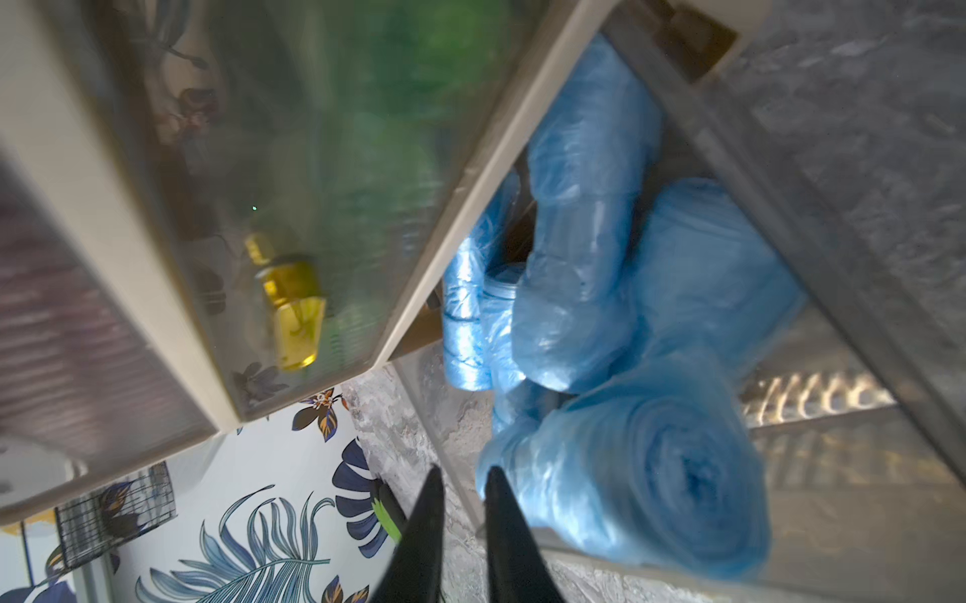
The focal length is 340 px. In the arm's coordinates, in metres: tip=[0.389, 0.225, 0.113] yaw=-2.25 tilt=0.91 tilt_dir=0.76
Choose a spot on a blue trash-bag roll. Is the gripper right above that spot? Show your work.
Blue trash-bag roll: at (595, 141)
Going straight down, the gripper lands at: (528, 447)
Gap right in the picture ≈ -0.005 m, after correcting for the viewing angle (in raw pixels, the point is right of the landing spot)
Gap up in the picture ≈ 0.086 m
Picture right, in the arm's axes = (cos(yaw), sin(yaw)) = (cos(-2.25), sin(-2.25)) = (-0.628, -0.778)
Picture up, in the arm's axes = (-sin(yaw), cos(yaw)) = (0.778, -0.628)
Move = gap right × picture right + gap up × picture up = -0.005 × (-0.628, -0.778) + 0.086 × (0.778, -0.628) = (0.070, -0.050) m
Target = tip + move = (0.389, 0.225) + (0.070, -0.050) = (0.459, 0.175) m
Distance to move = √(0.070² + (-0.050)²) = 0.086 m
Lined up (within 0.02 m)? 0.086 ≥ 0.02, so no
